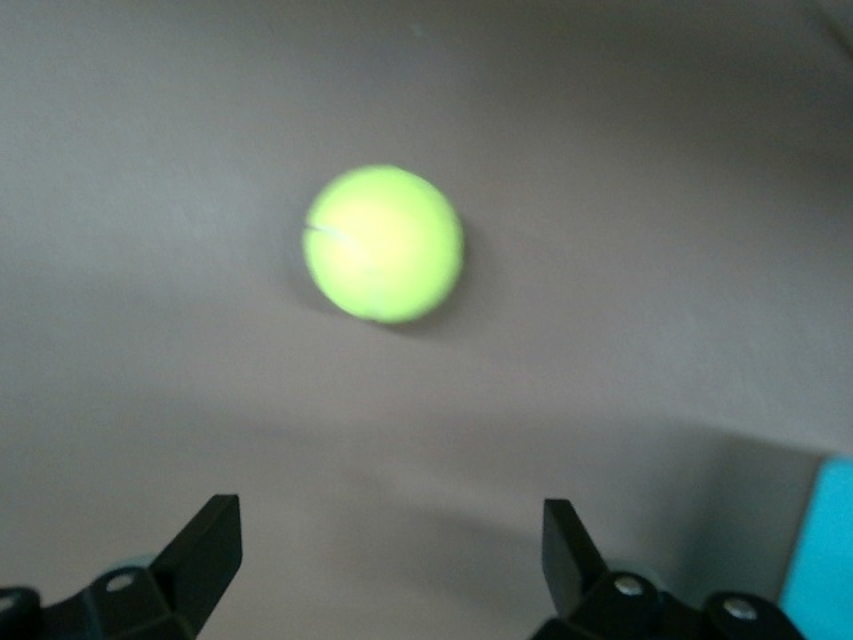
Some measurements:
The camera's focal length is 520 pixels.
Find the gripper displacement, left-right and up-down in the camera view, that aligns it with the tennis ball seen at (383,232). left: 0.007 meters, up: 0.090 meters
Give the along-axis distance from the fingertip plane to the tennis ball seen at (383,232). ~0.053 meters
